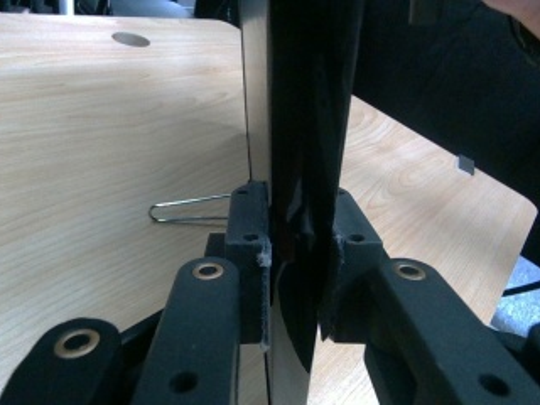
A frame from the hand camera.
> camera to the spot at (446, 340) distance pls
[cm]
It's roughly 5.6 centimetres from the lens.
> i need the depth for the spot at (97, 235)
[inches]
8.9 inches.
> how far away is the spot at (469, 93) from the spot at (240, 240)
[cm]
They're about 128.8 centimetres apart.
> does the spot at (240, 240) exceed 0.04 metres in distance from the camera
Yes
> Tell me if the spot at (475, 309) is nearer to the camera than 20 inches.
Yes
